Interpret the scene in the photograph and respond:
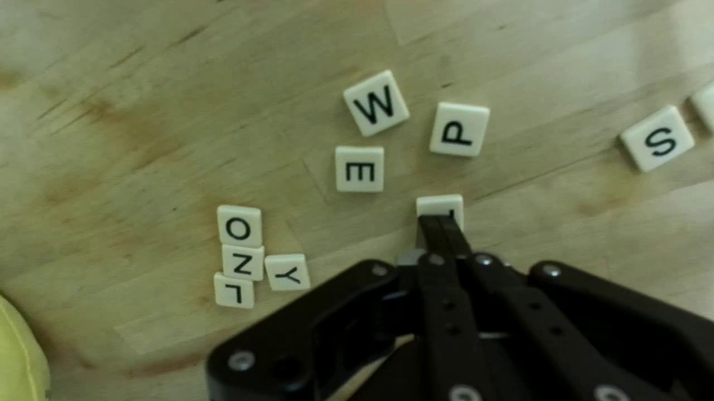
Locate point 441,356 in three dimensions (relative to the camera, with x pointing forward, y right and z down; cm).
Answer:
(7.8, 1.6, 2.9)

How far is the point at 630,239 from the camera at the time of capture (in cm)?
17.3

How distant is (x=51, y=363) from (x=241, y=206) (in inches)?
6.85

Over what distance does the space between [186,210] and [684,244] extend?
0.701 feet

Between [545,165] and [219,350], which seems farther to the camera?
[545,165]

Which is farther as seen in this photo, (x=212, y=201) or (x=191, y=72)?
(x=212, y=201)

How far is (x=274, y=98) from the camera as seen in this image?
0.15m

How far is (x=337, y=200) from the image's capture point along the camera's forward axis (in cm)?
17.3

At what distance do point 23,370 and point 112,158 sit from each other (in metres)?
0.13

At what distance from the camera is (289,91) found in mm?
152

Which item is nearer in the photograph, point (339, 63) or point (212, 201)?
point (339, 63)

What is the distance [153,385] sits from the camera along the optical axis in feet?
0.81

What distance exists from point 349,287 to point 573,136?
0.10 metres

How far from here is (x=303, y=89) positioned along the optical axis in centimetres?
15.1

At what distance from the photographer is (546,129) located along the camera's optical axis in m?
0.15

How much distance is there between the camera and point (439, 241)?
14.2 cm

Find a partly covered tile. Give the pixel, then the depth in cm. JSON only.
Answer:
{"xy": [440, 205], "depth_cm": 17.0}

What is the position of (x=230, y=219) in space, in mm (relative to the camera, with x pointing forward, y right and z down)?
(177, -56, 8)
